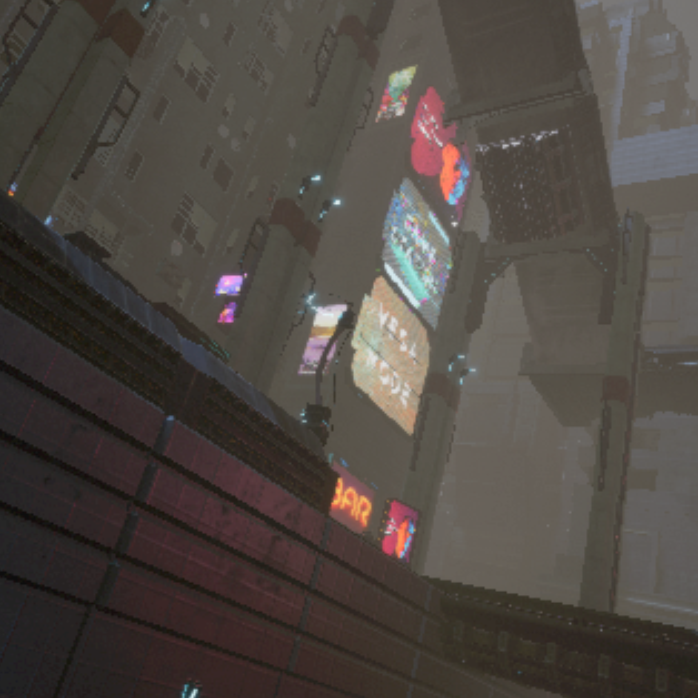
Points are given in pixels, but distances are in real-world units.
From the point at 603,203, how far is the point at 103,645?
1111 inches

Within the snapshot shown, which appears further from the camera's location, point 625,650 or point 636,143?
point 636,143

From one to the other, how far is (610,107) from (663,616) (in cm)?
5499

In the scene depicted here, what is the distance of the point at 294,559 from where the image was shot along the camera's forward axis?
647 inches

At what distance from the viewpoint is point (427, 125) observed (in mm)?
45453

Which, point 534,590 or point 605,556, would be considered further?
point 534,590

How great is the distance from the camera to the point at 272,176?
31566 millimetres

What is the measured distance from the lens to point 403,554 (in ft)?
97.6

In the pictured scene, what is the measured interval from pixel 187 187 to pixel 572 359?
2135 centimetres

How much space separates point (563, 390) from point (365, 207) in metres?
14.7

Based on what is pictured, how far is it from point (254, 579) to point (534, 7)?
81.4 feet

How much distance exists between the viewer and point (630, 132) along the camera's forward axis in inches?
3139

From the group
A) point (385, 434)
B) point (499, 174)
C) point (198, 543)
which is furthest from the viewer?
point (385, 434)

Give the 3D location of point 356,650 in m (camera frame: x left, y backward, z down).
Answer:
(-0.07, -18.54, 7.69)

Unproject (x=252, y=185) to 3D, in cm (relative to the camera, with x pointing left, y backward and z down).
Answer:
(452, -3164, -739)

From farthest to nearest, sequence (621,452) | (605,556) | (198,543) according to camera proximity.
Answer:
(621,452) → (605,556) → (198,543)

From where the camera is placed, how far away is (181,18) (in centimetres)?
2810

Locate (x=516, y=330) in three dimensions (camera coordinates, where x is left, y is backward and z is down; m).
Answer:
(-15.32, -70.17, -1.86)

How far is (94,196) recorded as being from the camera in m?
24.3

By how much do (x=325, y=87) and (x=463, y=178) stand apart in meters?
25.2

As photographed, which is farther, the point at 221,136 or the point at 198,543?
the point at 221,136

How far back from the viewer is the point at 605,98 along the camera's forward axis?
80225mm

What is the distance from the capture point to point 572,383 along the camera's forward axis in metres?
39.6
